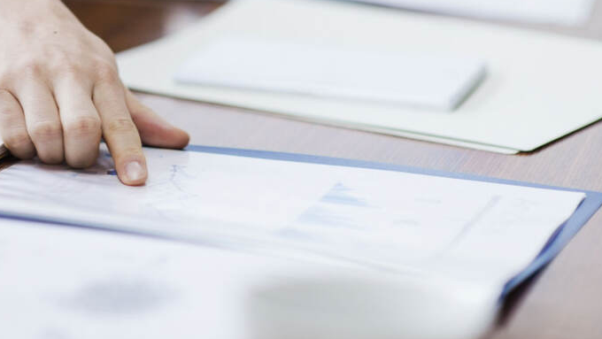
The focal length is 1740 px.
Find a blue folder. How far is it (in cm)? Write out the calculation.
Pixel: (519, 276)
Opposite edges: (191, 146), (582, 226)
Size in the image = √((582 - 191)² + (226 - 146)²) = 399 px
Physical size ≈ 20.6 cm
Depth = focal length · physical size / size in the image = 1740 · 20.6 / 399 = 89.8 cm
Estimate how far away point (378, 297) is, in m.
0.669
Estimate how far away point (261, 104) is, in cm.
110.5
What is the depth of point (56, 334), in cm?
77.9
